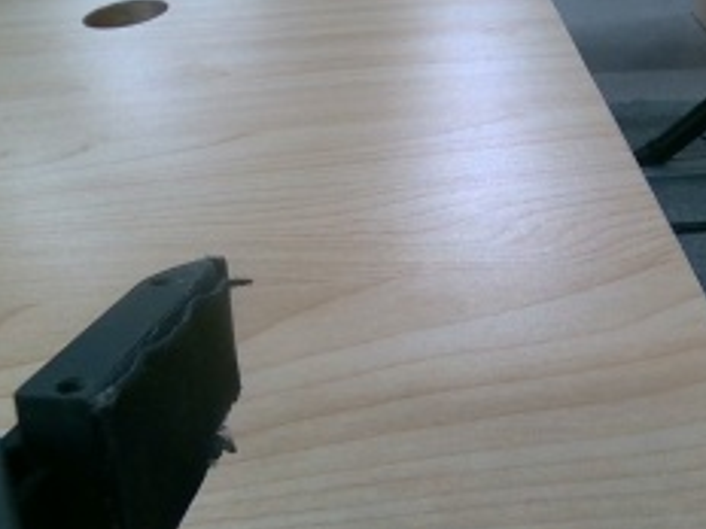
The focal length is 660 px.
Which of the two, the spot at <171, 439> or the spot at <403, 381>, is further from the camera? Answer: It would be the spot at <403, 381>.
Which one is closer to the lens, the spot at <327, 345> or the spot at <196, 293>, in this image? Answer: The closer one is the spot at <196, 293>.
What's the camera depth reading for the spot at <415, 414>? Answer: Its depth is about 159 mm.
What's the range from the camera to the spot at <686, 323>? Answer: It's 168 mm away.
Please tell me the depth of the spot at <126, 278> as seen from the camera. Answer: Somewhere near 216 mm.
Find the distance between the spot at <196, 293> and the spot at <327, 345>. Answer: The distance is about 96 mm.
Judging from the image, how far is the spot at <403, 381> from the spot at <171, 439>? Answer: They're about 95 mm apart.
